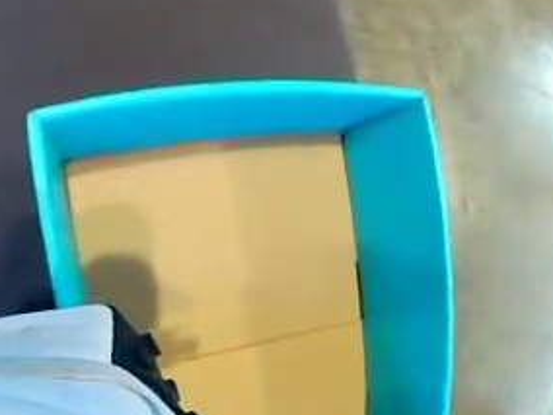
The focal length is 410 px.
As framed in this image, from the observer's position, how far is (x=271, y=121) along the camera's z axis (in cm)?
35.9

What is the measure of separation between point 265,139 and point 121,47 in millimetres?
171

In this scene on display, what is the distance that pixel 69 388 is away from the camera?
0.248 ft

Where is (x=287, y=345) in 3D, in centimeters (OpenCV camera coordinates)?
(1.3, 14.2, 41.0)

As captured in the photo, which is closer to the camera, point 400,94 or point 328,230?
point 400,94

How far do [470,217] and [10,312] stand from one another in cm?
173.9

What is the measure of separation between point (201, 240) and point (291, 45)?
24.1 cm

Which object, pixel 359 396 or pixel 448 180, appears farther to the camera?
pixel 448 180

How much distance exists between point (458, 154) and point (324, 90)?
1.565 metres

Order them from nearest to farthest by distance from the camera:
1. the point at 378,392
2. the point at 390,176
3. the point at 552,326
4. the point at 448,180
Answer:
1. the point at 390,176
2. the point at 378,392
3. the point at 448,180
4. the point at 552,326

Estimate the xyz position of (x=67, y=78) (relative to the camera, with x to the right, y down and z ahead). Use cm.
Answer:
(-19.0, -13.3, 34.5)

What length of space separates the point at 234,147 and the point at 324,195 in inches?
4.22

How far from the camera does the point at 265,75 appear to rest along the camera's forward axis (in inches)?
16.78

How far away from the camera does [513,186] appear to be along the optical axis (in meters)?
1.821

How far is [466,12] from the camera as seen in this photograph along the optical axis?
1799mm

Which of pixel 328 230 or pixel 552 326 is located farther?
pixel 552 326

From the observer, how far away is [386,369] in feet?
1.346

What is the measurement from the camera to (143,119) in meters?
0.275

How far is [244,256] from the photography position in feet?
1.304

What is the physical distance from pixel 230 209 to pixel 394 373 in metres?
0.240

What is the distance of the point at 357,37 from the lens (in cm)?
147.4

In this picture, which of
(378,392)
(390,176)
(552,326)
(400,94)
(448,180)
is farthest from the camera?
(552,326)

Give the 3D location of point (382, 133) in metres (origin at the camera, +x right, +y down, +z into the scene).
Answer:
(0.102, -0.073, 0.381)
